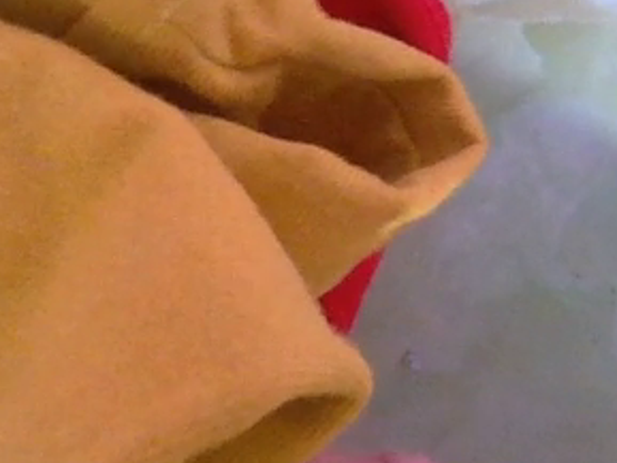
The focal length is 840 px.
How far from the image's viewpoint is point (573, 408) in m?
0.167

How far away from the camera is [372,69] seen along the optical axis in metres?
0.089

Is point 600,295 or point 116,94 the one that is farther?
point 600,295

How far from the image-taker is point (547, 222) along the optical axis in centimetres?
16.3

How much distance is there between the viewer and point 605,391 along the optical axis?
16.7 centimetres

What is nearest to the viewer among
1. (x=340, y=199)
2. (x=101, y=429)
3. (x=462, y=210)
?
(x=101, y=429)

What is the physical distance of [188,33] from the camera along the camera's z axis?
3.05 inches

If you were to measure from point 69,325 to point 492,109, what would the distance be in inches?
4.45

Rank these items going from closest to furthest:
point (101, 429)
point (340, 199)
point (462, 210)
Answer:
1. point (101, 429)
2. point (340, 199)
3. point (462, 210)

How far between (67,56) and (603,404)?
0.438 feet

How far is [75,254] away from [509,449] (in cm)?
12.4

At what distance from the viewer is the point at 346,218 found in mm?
85

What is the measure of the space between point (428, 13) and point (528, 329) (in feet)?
0.253

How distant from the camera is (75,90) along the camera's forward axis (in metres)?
0.072

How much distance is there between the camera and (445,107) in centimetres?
9.2

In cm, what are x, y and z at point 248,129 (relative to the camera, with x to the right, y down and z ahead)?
(-0.6, -1.1, 9.1)

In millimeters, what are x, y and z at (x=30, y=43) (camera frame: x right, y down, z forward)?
(-23, -16, 72)

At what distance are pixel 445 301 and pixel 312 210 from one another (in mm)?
87

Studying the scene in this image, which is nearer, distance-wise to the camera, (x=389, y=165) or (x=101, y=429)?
(x=101, y=429)

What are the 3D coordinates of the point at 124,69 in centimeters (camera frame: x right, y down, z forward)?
(-1.7, -1.5, 8.0)

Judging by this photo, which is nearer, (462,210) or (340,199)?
(340,199)

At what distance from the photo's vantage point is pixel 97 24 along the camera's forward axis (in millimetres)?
76
